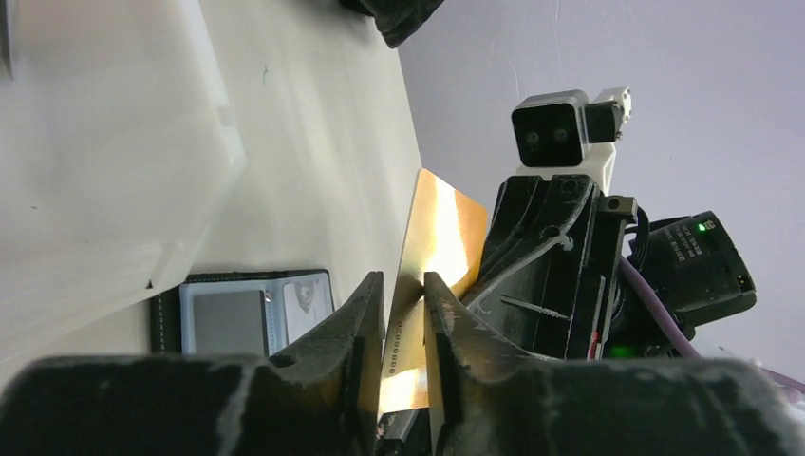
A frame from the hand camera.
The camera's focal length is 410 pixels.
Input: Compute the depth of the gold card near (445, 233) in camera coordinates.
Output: 0.160 metres
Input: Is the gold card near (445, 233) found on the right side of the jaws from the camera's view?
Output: Yep
